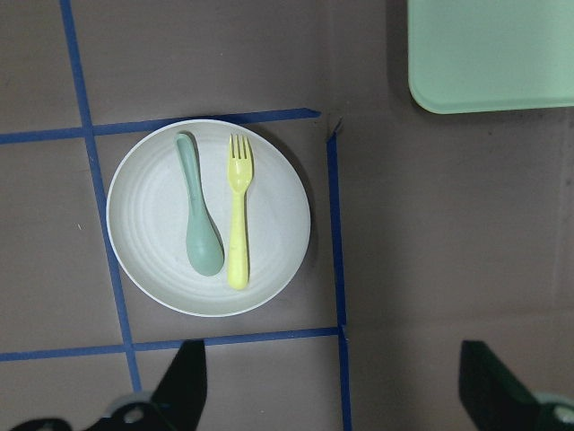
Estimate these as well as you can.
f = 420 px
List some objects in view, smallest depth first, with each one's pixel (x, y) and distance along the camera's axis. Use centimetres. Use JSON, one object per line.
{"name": "light green tray", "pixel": [465, 56], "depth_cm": 40.3}
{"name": "yellow fork", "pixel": [240, 161], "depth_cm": 41.3}
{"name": "white plate", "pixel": [147, 206], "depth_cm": 43.2}
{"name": "teal spoon", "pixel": [204, 251], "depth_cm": 43.7}

